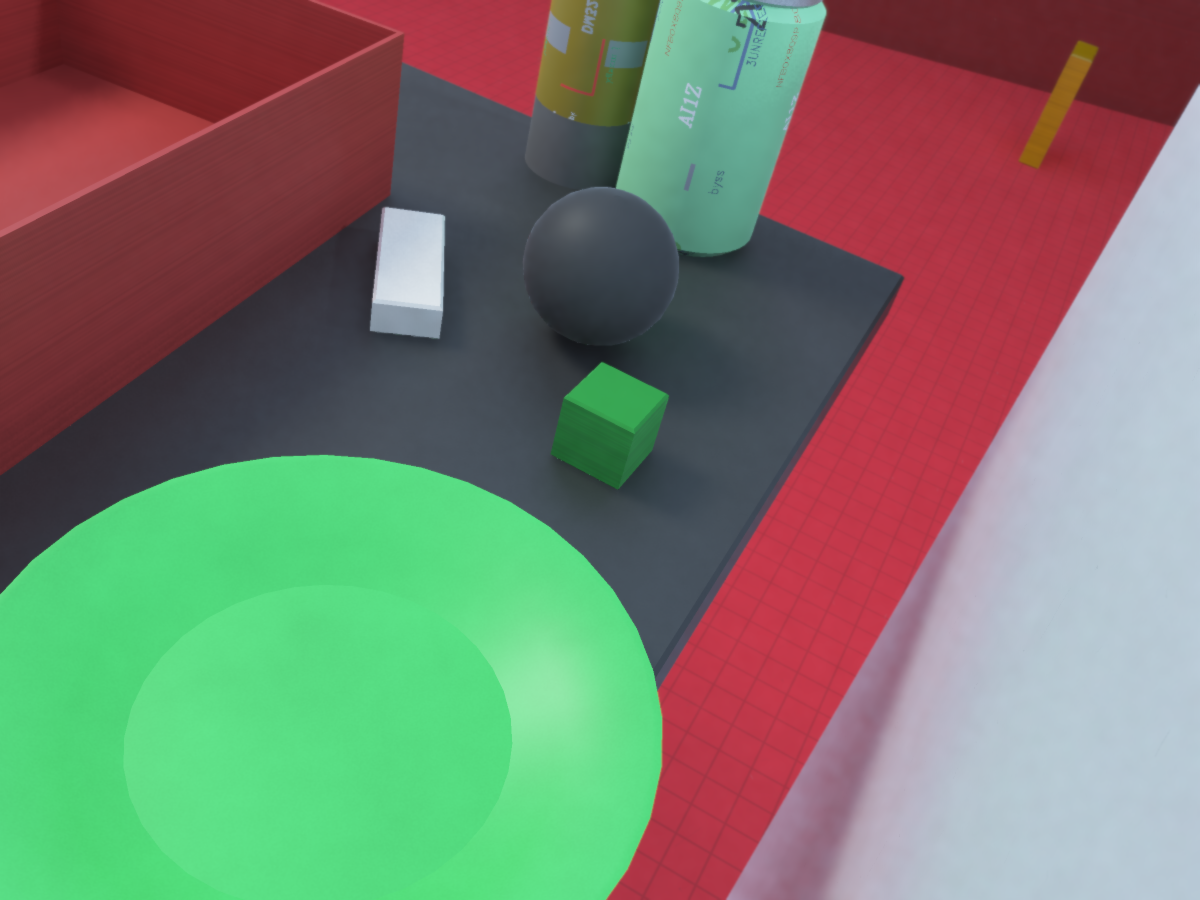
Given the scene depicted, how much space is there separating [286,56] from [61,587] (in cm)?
33.1

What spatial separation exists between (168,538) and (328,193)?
0.731ft

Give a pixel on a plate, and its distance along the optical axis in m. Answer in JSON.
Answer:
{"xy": [320, 697], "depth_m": 0.327}

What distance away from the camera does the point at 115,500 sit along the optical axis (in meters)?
0.374

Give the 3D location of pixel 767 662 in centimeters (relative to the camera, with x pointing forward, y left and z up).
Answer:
(142.0, -22.1, -28.1)

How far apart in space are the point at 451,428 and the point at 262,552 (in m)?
0.106

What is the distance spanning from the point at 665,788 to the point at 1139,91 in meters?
3.185

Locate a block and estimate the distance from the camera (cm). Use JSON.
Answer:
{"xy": [409, 274], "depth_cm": 48.7}

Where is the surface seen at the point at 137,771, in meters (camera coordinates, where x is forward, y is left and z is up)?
(0.298, 0.128, -0.089)

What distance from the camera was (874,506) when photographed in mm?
1713

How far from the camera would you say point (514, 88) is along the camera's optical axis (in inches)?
104.70

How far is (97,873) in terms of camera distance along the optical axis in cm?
26.8

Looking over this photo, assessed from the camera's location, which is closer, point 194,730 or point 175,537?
point 194,730

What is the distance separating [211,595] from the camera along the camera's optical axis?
0.345 m

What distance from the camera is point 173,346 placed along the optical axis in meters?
0.439

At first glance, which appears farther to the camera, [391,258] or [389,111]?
[389,111]

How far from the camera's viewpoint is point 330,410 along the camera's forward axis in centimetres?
43.3

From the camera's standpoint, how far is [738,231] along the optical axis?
58.4cm

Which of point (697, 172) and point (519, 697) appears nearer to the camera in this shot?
point (519, 697)
